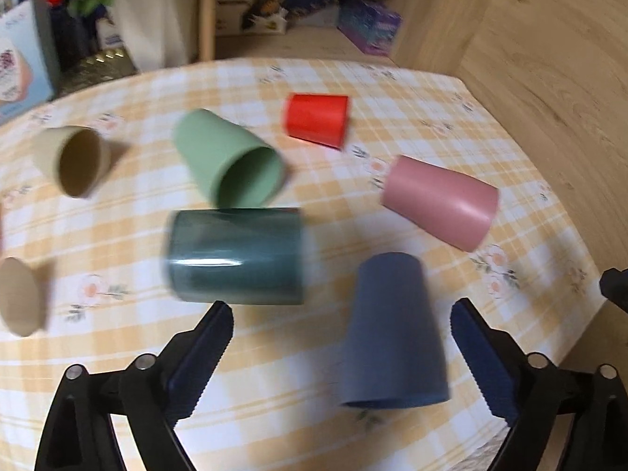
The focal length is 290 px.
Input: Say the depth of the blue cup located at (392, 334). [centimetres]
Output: Approximately 15.9 cm.
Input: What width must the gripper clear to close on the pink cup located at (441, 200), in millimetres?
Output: Approximately 63 mm.
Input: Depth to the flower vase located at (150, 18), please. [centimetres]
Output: Approximately 28.0 cm.
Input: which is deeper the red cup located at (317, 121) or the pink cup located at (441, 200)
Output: The red cup.
